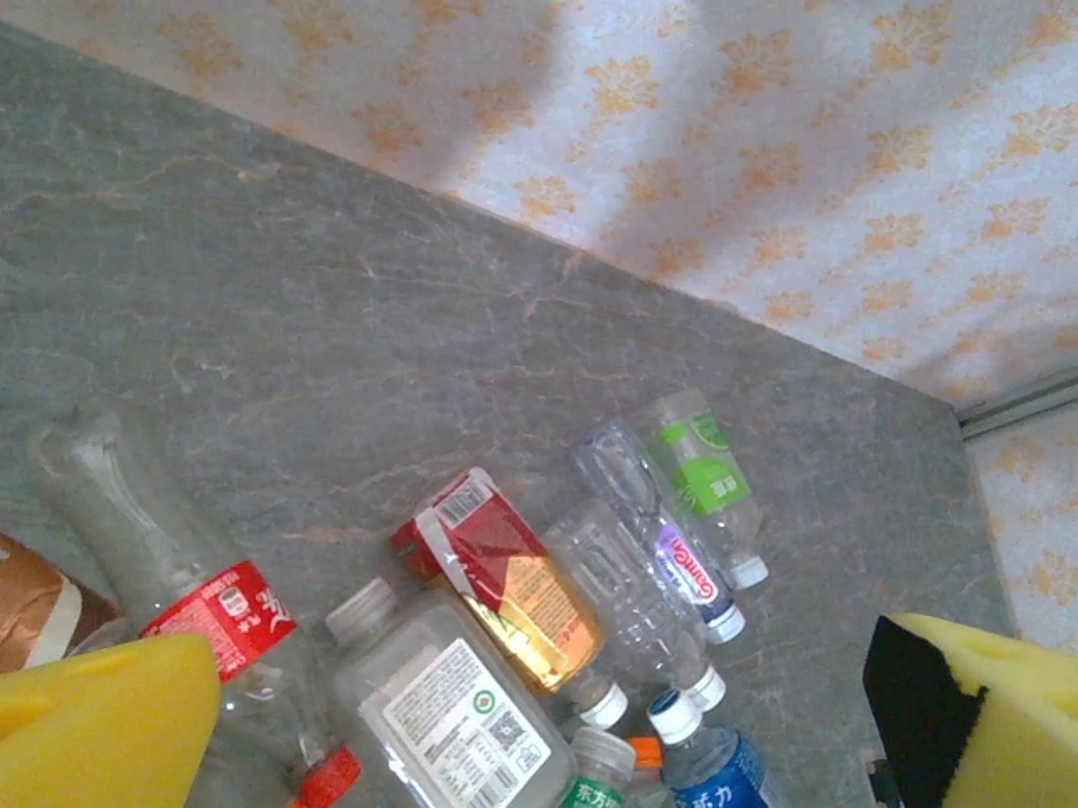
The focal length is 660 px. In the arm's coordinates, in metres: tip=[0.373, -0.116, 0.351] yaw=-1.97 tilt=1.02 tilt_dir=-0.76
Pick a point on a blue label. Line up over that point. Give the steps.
Blue label: pixel (738, 781)
Going straight down, the gripper lands at: (251, 716)
Gap right in the image: about 0.287 m
Gap up in the image: about -0.033 m
Image right, in the arm's axes = (cos(yaw), sin(yaw)) = (cos(-1.97), sin(-1.97)) = (-0.389, -0.921)
Image up, in the arm's axes = (-sin(yaw), cos(yaw)) = (0.921, -0.389)
Move = gap right * image right + gap up * image up = 0.287 * (-0.389, -0.921) + (-0.033) * (0.921, -0.389) = (-0.142, -0.251) m
Goal = tip + move = (0.373, -0.116) + (-0.142, -0.251) = (0.231, -0.367) m
Distance to move = sqrt((-0.142)^2 + (-0.251)^2) = 0.288 m
Already lined up (within 0.02 m)? 0.288 >= 0.02, so no
